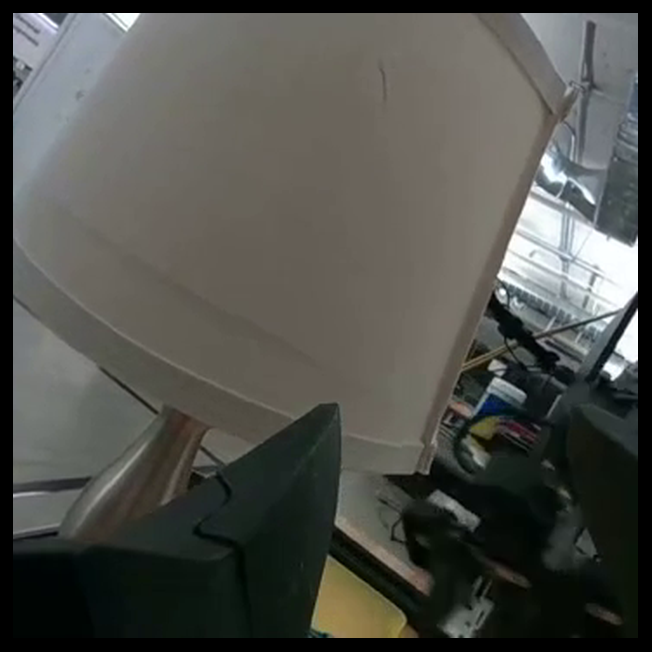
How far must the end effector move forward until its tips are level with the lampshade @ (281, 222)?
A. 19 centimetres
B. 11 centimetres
B
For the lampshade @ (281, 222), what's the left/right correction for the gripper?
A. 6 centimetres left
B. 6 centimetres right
A
